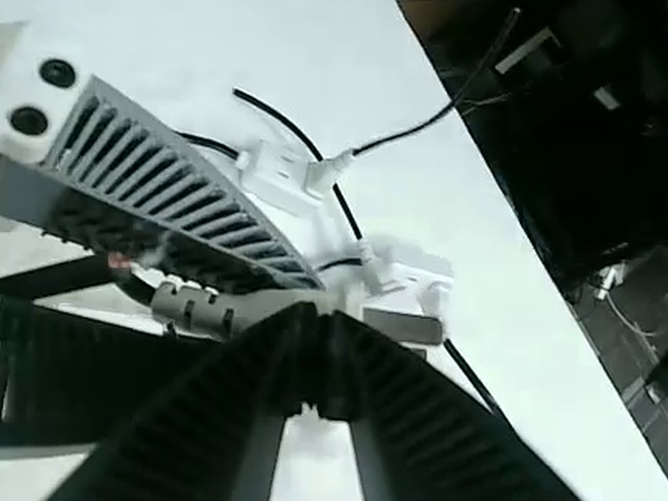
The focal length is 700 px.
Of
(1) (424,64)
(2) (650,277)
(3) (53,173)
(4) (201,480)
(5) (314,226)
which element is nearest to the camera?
(4) (201,480)

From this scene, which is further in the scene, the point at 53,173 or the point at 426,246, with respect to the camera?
the point at 426,246

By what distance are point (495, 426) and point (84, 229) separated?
0.07 m

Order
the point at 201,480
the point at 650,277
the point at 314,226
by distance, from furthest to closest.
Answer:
the point at 650,277 > the point at 314,226 > the point at 201,480

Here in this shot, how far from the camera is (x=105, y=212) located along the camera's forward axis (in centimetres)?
11.8

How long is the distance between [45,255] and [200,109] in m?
0.12

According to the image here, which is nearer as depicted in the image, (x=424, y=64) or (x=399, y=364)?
(x=399, y=364)

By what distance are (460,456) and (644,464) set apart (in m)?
0.44

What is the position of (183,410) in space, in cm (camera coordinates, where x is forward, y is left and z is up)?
(10.1, 2.1, -2.3)

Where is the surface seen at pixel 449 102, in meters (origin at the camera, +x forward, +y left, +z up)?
(0.512, -0.085, 0.110)

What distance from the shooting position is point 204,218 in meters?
0.13

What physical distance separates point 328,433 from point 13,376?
0.27 meters

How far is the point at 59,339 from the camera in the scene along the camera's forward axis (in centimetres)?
10.4

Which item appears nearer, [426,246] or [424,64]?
[426,246]

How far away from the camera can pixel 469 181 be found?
19.25 inches

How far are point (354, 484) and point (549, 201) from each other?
1356mm

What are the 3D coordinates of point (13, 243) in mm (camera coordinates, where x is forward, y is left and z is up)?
(309, 138, 3)

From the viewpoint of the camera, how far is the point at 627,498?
0.45 m

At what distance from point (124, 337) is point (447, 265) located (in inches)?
13.43

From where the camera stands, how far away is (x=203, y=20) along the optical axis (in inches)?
16.46

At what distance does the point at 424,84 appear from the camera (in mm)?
505

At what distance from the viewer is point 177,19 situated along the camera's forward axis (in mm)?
408

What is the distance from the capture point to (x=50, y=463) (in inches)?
11.26
